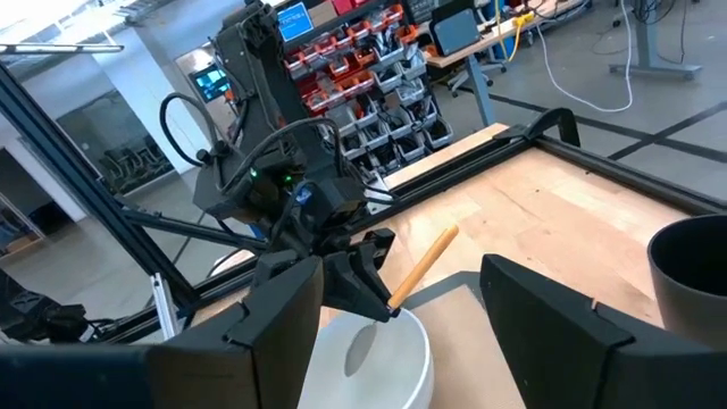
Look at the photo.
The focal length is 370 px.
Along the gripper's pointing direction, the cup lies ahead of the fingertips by 13.1 cm.
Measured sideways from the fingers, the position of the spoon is 1.5 cm to the left.
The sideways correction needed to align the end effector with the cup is 21.1 cm to the right.
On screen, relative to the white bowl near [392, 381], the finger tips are higher.
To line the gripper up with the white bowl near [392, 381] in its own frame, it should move 1.8 cm to the right and 25.5 cm down.
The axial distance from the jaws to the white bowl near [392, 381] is 20.5 cm.
